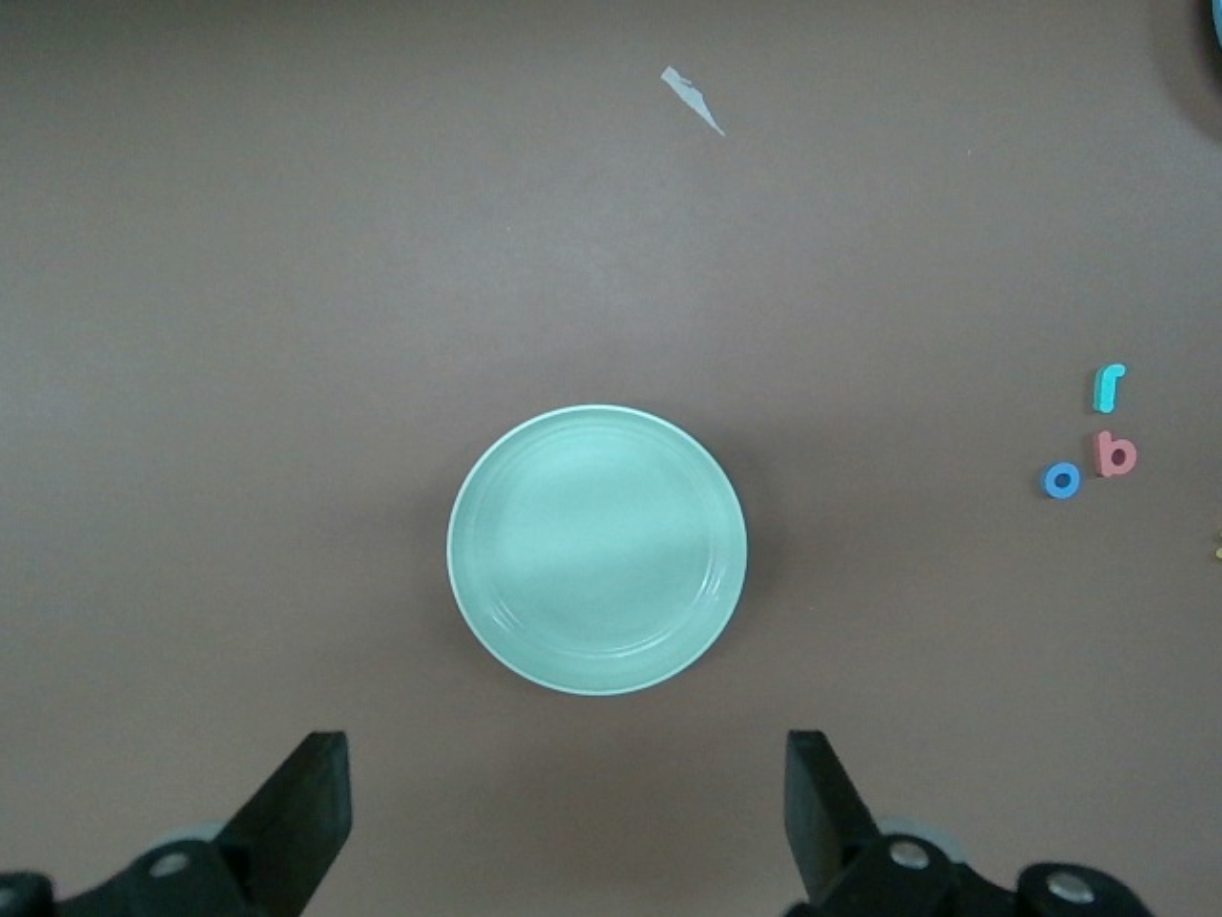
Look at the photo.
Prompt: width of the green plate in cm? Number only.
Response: 19.9

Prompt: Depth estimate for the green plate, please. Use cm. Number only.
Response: 51.0

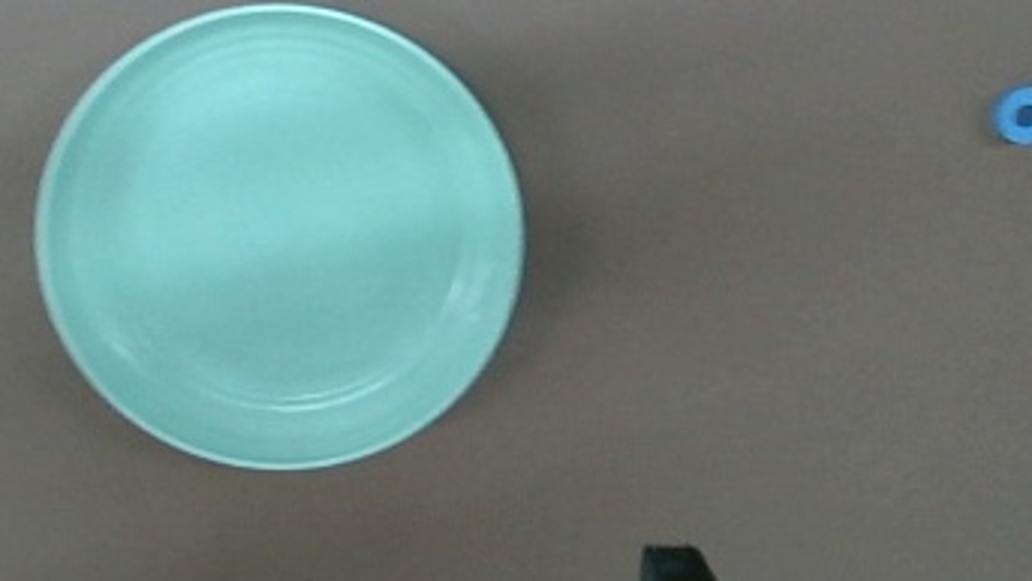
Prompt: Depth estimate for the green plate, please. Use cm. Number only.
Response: 49.7

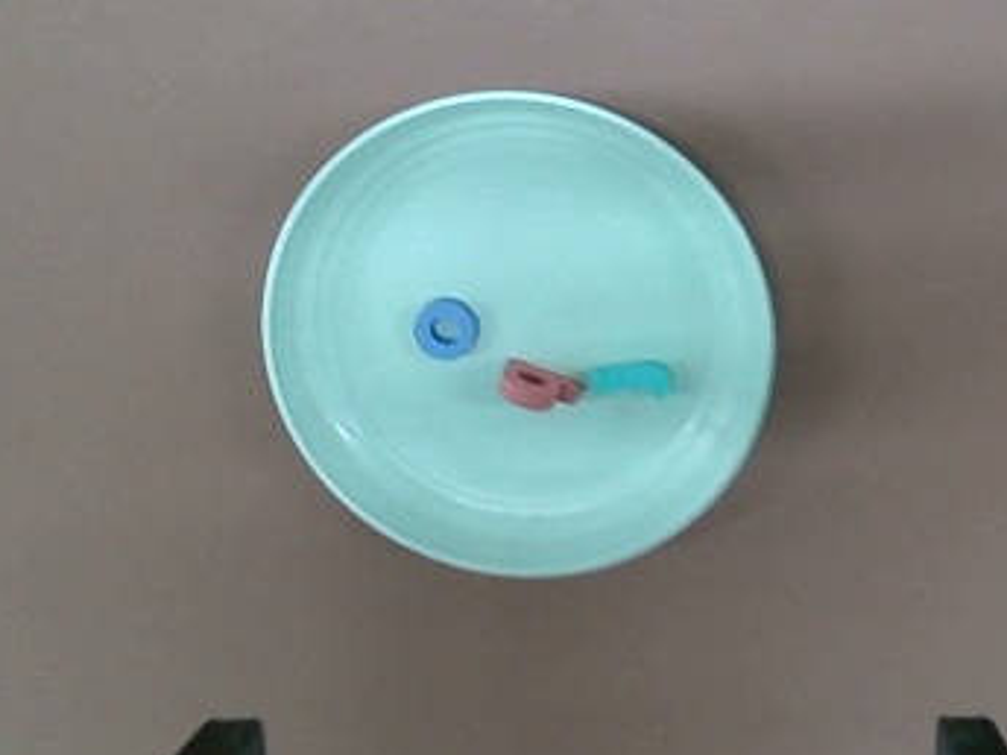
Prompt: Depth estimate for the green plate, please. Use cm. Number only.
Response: 44.5

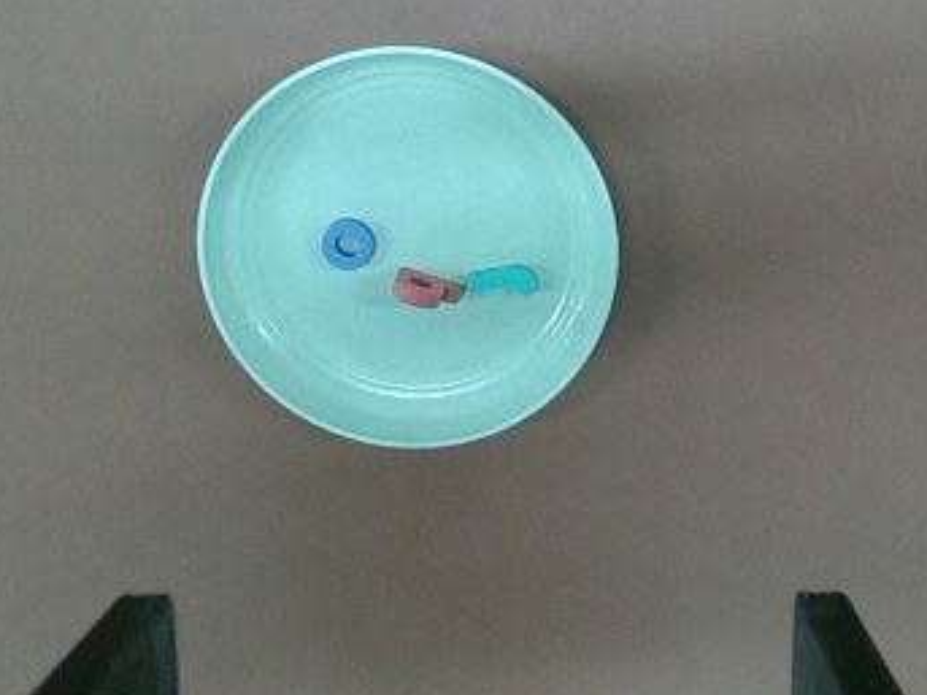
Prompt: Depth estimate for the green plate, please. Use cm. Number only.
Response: 50.1

